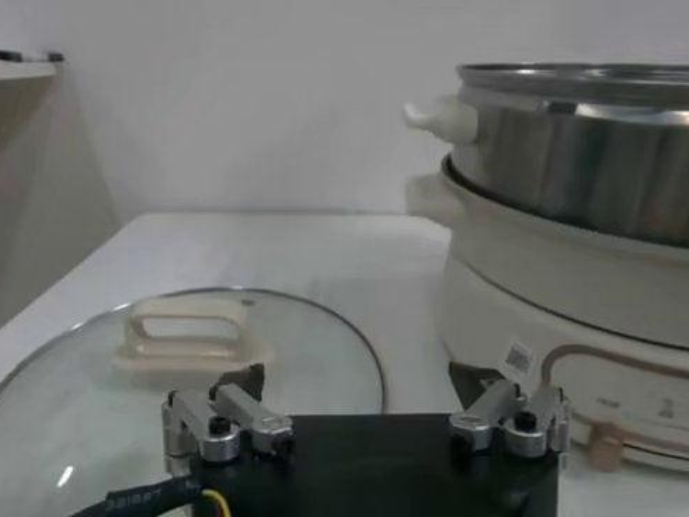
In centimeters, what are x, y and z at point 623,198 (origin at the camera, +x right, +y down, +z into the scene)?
(13.7, -2.9, 22.8)

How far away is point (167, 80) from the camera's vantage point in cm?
63.8

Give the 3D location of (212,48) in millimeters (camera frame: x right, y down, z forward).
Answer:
(-179, -284, 621)

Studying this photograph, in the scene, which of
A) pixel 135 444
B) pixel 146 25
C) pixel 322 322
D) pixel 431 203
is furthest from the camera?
pixel 146 25

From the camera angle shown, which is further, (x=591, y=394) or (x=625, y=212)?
(x=591, y=394)

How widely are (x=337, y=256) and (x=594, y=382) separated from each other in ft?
1.115

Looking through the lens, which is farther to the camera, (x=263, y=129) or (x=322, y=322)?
(x=263, y=129)

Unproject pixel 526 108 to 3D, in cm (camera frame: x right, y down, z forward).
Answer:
(10.0, -8.2, 25.5)

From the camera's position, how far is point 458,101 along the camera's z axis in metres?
0.315

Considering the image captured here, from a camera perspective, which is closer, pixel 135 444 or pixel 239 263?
pixel 135 444

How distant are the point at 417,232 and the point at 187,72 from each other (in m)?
0.387

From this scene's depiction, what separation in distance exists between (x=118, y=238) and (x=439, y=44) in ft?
1.634

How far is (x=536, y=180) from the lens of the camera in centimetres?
26.0

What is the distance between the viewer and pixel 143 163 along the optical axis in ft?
2.247

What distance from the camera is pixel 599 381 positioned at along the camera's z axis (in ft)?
0.875

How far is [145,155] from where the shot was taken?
0.679 metres

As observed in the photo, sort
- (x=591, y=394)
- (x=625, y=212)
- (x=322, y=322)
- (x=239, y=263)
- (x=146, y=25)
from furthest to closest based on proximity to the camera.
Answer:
1. (x=146, y=25)
2. (x=239, y=263)
3. (x=322, y=322)
4. (x=591, y=394)
5. (x=625, y=212)

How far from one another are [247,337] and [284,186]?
15.98 inches

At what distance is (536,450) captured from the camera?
15.2 cm

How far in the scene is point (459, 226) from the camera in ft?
1.094

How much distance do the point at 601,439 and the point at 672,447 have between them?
0.129 feet

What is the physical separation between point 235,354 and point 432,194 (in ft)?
0.615

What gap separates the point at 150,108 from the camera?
65.3 cm
